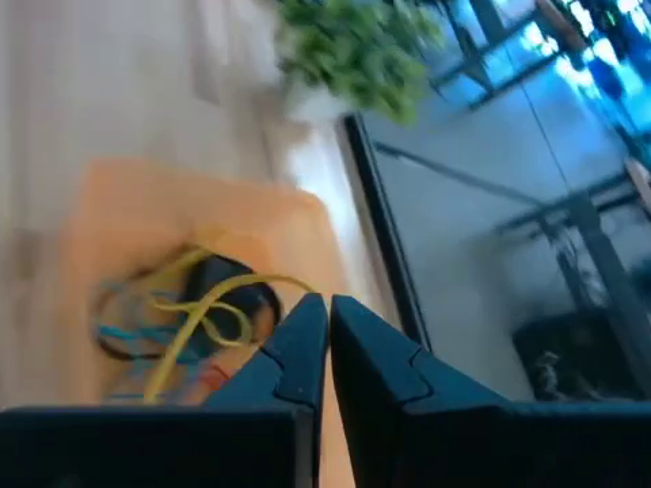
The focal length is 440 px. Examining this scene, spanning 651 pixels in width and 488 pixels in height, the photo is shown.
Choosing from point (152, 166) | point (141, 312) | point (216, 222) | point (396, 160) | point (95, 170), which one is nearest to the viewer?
point (95, 170)

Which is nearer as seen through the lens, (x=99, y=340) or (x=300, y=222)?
(x=99, y=340)

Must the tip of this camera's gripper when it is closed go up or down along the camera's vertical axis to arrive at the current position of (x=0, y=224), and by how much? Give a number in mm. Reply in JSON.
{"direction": "up", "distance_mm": 29}

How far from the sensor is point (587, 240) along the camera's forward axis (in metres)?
2.67

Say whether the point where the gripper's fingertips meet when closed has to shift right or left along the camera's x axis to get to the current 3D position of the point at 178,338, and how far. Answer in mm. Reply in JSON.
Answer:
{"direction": "left", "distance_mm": 94}

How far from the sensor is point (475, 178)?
3.14 m

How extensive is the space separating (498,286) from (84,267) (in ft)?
8.91

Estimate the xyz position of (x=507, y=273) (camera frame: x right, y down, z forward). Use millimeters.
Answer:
(1142, 182, 2872)

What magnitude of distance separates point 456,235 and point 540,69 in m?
1.83

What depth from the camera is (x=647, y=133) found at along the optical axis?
3.86 m

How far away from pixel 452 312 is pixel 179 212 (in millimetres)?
2092

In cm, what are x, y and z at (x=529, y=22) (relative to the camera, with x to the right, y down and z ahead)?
(141.9, -154.9, 316.4)

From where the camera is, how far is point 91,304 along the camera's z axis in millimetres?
261

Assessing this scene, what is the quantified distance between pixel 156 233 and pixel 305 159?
0.20 m

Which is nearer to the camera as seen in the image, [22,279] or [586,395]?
[22,279]

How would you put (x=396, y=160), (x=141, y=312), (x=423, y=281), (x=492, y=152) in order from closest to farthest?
(x=141, y=312) < (x=423, y=281) < (x=396, y=160) < (x=492, y=152)

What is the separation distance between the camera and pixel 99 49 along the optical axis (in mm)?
337

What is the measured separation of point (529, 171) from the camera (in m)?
3.90

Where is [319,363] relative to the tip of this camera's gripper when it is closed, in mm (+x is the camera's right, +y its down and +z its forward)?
(-4, 2, -38)

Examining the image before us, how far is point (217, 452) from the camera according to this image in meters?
0.03

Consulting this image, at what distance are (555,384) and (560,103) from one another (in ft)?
9.05

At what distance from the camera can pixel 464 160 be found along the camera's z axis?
3129 millimetres

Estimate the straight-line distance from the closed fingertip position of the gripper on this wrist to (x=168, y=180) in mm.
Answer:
196

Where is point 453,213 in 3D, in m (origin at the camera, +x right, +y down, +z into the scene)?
(0.756, -0.183, 2.694)

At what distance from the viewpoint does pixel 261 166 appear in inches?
16.37

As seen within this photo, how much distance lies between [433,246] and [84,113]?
2.20 metres

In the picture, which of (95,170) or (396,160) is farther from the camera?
(396,160)
